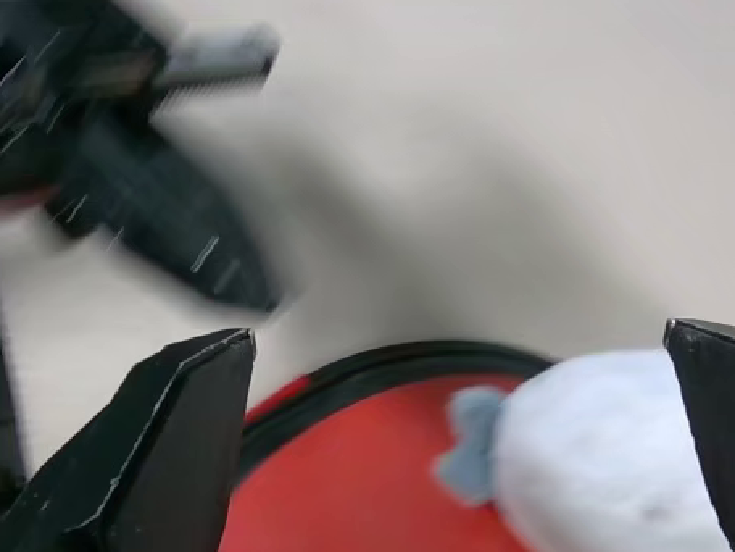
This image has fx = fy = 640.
How far off is pixel [157, 483] from whoever took this picture? Tell me briefly.

Roughly 6.8 centimeters from the viewpoint.

So how far away from us is pixel [123, 123] in this picture? Tell me briefly.

Around 15.7 centimeters.

What's the z-distance of pixel [255, 301] from the camera? Tell me briefly.

About 14.4 centimeters.

How far into the scene is pixel [7, 100], counting from the camera? Tell me briefly.

Around 15.1 centimeters.

Pixel [566, 515] is how far from the camera? Tell me briefly.

About 16.3 centimeters.

Less than 40 centimeters between the lens and pixel [45, 207]? Answer yes or no.

yes

What depth does the camera see pixel [89, 10] at? Tell me briefly.

15.1 centimeters.

How far is pixel [89, 10] located from pixel [157, 483]? Tell me briefly.

Somewhere around 12.6 centimeters.

